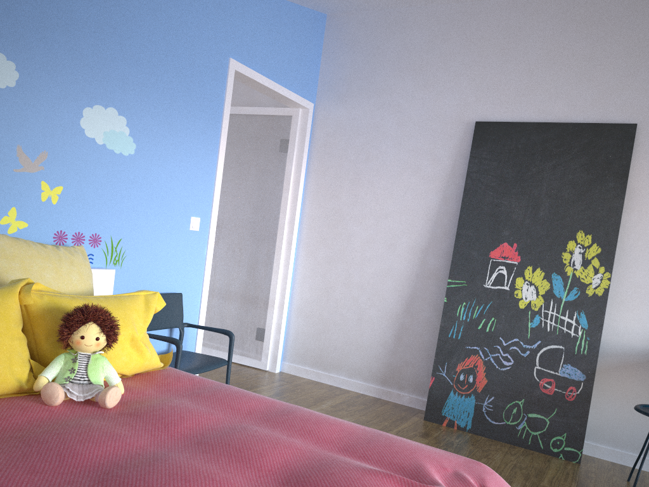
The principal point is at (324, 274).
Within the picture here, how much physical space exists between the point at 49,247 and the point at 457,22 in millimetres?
3033

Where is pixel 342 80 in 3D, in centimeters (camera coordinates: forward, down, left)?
(428, -148, -14)

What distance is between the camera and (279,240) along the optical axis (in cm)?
440

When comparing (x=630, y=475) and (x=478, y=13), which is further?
(x=478, y=13)

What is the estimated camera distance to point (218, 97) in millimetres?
3428

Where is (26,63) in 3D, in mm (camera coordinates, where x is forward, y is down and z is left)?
(2373, -890, 1258)

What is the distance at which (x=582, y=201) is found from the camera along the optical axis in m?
3.40

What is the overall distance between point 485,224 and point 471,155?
0.48 metres

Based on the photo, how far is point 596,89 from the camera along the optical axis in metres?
3.44

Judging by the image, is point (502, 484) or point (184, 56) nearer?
point (502, 484)

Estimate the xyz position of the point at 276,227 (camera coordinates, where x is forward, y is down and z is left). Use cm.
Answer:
(443, -37, 38)

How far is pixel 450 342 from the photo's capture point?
3.68m

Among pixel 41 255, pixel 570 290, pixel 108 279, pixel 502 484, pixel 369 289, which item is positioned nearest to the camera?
pixel 502 484

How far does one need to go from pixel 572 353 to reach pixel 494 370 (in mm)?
468

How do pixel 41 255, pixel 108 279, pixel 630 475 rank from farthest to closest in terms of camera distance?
pixel 630 475 > pixel 108 279 > pixel 41 255

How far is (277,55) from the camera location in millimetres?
3879

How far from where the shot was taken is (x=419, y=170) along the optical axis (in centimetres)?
398

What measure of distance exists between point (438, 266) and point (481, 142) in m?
0.88

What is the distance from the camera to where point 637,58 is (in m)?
3.33

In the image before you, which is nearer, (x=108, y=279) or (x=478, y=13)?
(x=108, y=279)

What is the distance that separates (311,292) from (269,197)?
823 mm

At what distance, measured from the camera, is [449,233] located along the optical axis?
152 inches

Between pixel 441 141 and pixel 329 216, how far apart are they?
1.01m
